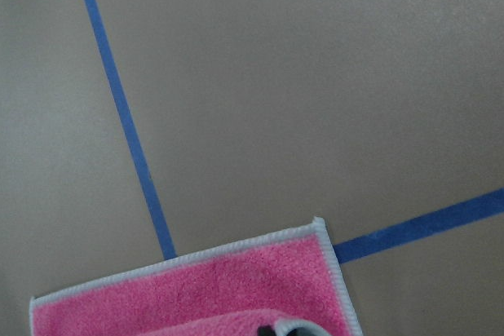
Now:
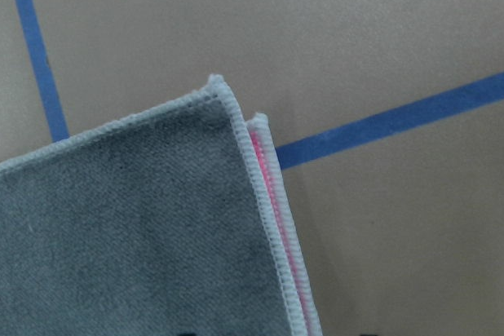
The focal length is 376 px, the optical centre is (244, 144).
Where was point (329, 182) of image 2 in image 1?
[382, 275]
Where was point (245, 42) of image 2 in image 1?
[301, 157]
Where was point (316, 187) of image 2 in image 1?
[371, 279]
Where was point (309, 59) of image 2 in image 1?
[355, 171]
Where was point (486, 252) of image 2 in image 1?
out of view
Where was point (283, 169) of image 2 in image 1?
[342, 263]
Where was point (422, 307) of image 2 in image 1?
out of view
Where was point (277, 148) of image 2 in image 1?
[335, 245]
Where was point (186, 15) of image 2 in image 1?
[252, 137]
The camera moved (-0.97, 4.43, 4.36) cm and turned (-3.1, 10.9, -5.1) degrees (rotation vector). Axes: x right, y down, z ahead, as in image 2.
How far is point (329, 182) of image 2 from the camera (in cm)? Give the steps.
In image 1: (382, 275)
Lens distortion: small
Without the rotation = (382, 275) rotated by (3.1, -10.9, 5.1) degrees = (293, 255)
Parallax in y = 255 − 182 = 73 px
Pixels from centre = 255 − 144 = 111 px
Depth = (focal length × move down − pixels from centre × move ahead) / parallax = (376 × 4.43 − 111 × 4.36) / 73 = (1665.68 − 483.96) / 73 = 1181.72 / 73 = 16.2 cm
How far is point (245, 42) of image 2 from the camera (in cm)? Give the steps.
In image 1: (301, 157)
Lens distortion: small
Without the rotation = (301, 157) rotated by (3.1, -10.9, 5.1) degrees = (229, 138)
Parallax in y = 138 − 42 = 96 px
Pixels from centre = 138 − 144 = -6 px
Depth = (focal length × move down − pixels from centre × move ahead) / parallax = (376 × 4.43 − (-6) × 4.36) / 96 = (1665.68 − (-26.16)) / 96 = 1691.84 / 96 = 17.6 cm
